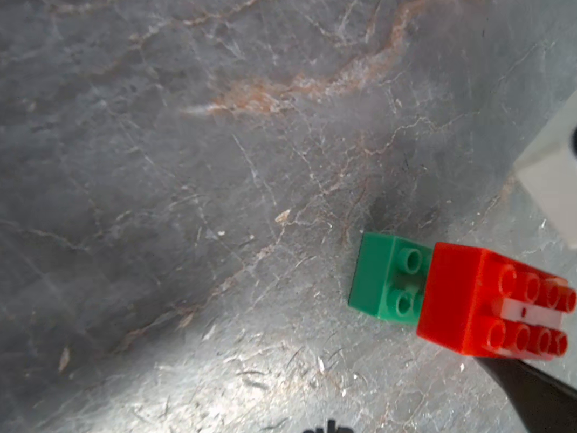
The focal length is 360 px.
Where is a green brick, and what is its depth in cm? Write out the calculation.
Location: (394, 262)
Edge pixels: (381, 319), (399, 237)
Apparent size = sqrt((399 - 381)^2 + (319 - 237)^2) = 84 px
Actual size: about 3.1 cm
Distance = focal length * actual size / apparent size = 360 * 3.1 / 84 = 13.3 cm
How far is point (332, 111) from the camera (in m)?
0.141
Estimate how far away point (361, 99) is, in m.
0.148
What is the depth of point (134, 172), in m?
0.105
